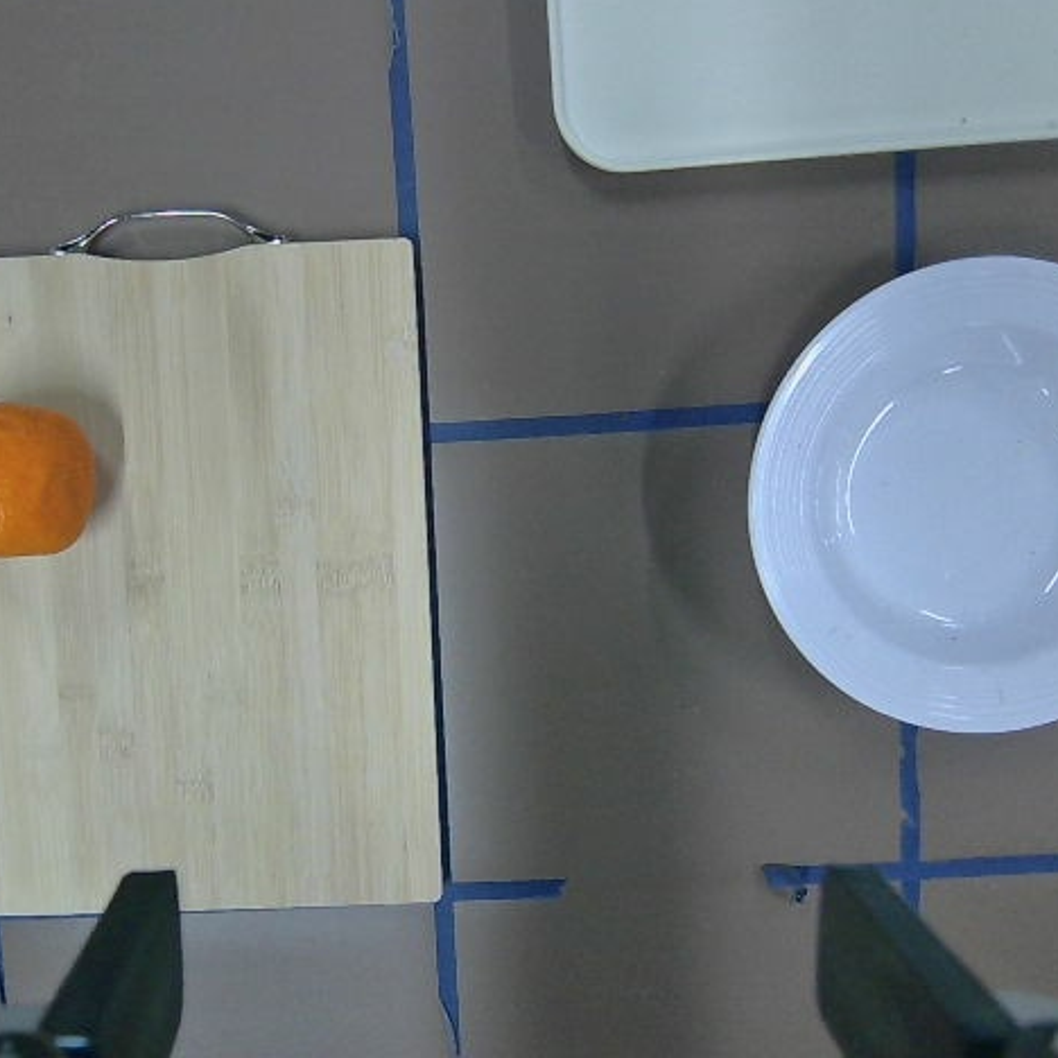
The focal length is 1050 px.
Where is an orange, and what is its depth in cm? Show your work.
Location: (7, 480)
Edge pixels: (10, 403), (10, 554)
Apparent span = 554 − 403 = 151 px
Actual span ≈ 6.7 cm
Distance from the camera = focal length × actual span ÷ apparent span = 1050 × 6.7 ÷ 151 = 46.6 cm
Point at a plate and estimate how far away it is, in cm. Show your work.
Location: (937, 475)
Edge pixels: (937, 265), (937, 726)
Apparent span = 726 − 265 = 461 px
Actual span ≈ 21.7 cm
Distance from the camera = focal length × actual span ÷ apparent span = 1050 × 21.7 ÷ 461 = 49.4 cm
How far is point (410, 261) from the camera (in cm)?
50.9
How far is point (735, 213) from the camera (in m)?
0.510
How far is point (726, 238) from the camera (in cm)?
51.1
